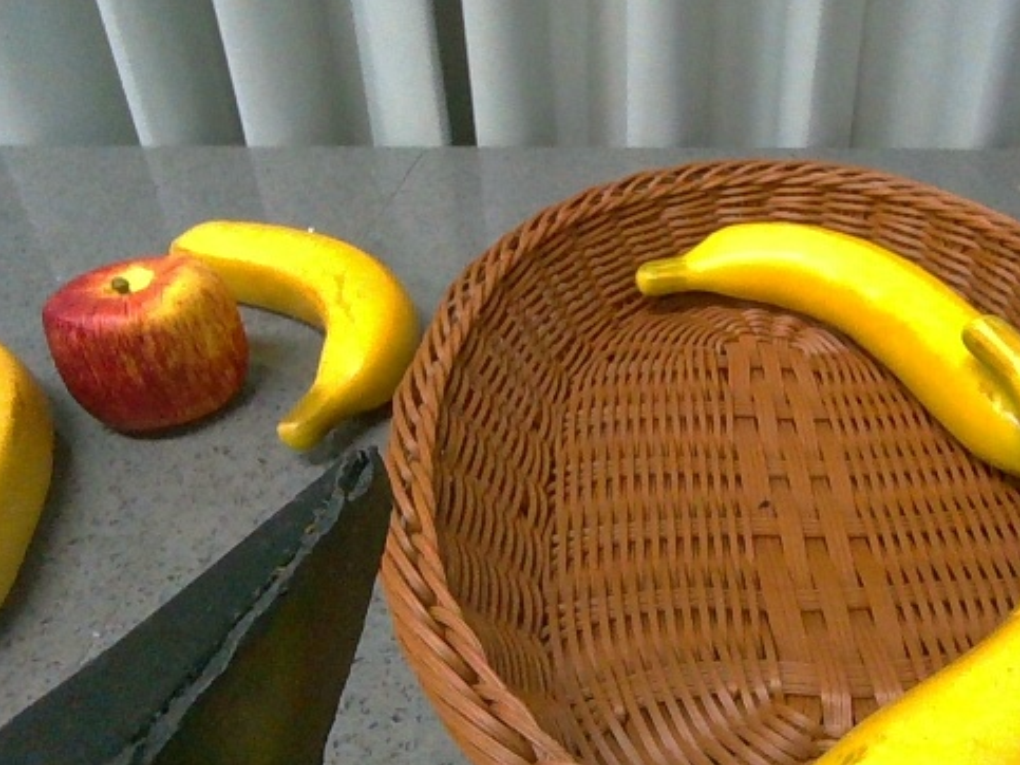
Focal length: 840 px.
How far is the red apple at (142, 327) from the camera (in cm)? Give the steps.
Actual size ~ 6.9 cm
Endpoints: (124, 262), (171, 425)
Size in pixels = sqrt((171 - 124)**2 + (425 - 262)**2) = 170 px
Depth = focal length * actual size / size in pixels = 840 * 6.9 / 170 = 34.1 cm
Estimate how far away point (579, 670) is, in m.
0.239
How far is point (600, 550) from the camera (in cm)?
27.7
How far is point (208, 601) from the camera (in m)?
0.073
